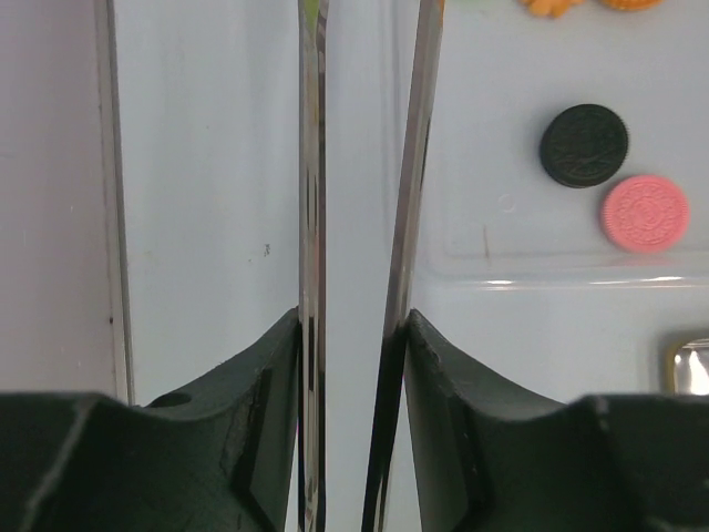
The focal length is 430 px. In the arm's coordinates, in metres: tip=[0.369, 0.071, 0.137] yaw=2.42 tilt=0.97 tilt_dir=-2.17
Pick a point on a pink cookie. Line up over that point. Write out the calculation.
Pink cookie: pixel (646, 210)
Spot straight below the gripper: (391, 312)
Error right in the picture ≈ 0.144 m
Error up in the picture ≈ 0.056 m
Picture right, in the arm's axes = (cos(yaw), sin(yaw)) = (cos(2.42), sin(2.42)) = (-0.751, 0.661)
Picture up, in the arm's axes = (-sin(yaw), cos(yaw)) = (-0.661, -0.751)
Move = error right · picture right + error up · picture up = 0.144 · (-0.751, 0.661) + 0.056 · (-0.661, -0.751) = (-0.145, 0.053) m
New position = tip + move = (0.369, 0.071) + (-0.145, 0.053) = (0.224, 0.124) m
Length of the move = √((-0.145)² + 0.053²) = 0.154 m
Already lined up (within 0.02 m)? 0.154 ≥ 0.02, so no
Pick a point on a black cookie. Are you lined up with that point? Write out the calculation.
Black cookie: pixel (584, 143)
Spot straight below the gripper: (391, 312)
Error right in the picture ≈ 0.112 m
Error up in the picture ≈ 0.093 m
Picture right, in the arm's axes = (cos(yaw), sin(yaw)) = (cos(2.42), sin(2.42)) = (-0.751, 0.661)
Picture up, in the arm's axes = (-sin(yaw), cos(yaw)) = (-0.661, -0.751)
Move = error right · picture right + error up · picture up = 0.112 · (-0.751, 0.661) + 0.093 · (-0.661, -0.751) = (-0.146, 0.004) m
New position = tip + move = (0.369, 0.071) + (-0.146, 0.004) = (0.223, 0.075) m
Length of the move = √((-0.146)² + 0.004²) = 0.146 m
Lined up (within 0.02 m)? 0.146 ≥ 0.02, so no
